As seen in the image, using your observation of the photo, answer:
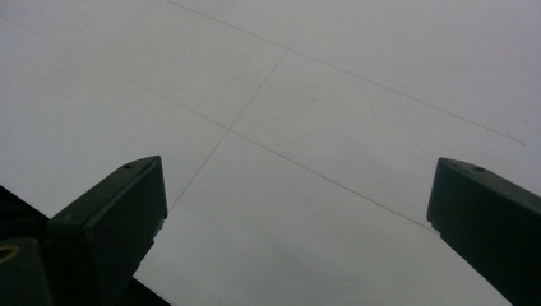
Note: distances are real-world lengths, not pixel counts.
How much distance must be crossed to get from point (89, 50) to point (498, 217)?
29.0 cm

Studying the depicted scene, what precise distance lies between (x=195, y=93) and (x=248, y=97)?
1.61 inches

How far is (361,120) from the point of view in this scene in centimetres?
20.5

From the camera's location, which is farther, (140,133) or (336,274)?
(140,133)

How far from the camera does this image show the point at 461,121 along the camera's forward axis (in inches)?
8.08

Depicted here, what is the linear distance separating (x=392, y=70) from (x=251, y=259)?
0.598 feet

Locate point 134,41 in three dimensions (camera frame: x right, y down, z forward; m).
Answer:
(-0.118, -0.097, 0.241)

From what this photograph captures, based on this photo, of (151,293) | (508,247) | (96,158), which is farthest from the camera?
(96,158)

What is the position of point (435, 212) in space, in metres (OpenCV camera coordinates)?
(0.058, 0.021, 0.097)

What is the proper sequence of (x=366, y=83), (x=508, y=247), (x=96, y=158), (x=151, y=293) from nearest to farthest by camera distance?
(x=508, y=247) < (x=151, y=293) < (x=96, y=158) < (x=366, y=83)

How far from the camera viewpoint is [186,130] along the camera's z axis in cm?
20.1

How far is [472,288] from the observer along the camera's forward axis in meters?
0.155

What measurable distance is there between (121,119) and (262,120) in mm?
104

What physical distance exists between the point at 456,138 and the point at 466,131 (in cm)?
1.1

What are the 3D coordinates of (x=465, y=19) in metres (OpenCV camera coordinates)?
(0.180, -0.123, 0.254)

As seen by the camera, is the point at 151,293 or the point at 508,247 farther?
the point at 151,293

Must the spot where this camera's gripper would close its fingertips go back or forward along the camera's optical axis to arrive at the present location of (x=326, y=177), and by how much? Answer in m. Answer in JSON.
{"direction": "forward", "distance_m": 0.073}

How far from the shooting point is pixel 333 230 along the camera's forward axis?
0.169 meters

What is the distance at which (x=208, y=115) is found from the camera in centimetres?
20.7

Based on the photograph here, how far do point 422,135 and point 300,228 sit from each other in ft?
0.371

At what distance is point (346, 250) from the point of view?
16.4 centimetres

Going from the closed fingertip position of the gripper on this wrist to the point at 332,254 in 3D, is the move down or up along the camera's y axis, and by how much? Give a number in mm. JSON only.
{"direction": "down", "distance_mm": 53}

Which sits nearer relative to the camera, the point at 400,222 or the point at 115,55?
the point at 400,222

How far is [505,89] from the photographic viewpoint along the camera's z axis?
219 millimetres

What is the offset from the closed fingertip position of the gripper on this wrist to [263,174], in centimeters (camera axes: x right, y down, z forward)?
(-1.3, 0.8, 7.3)

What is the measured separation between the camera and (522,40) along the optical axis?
243 millimetres

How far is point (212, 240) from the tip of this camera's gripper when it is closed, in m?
0.084
